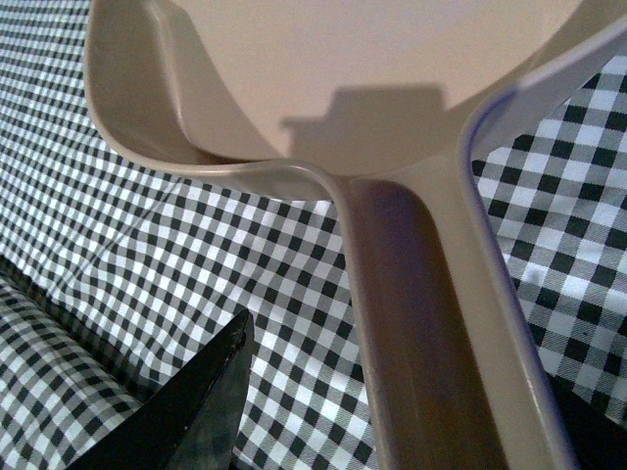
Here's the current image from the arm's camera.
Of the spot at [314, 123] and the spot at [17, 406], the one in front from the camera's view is the spot at [314, 123].
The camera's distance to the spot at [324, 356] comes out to 24.9 cm.
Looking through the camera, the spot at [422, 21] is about 16.4 cm away.
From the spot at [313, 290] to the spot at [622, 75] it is 20.9 cm.
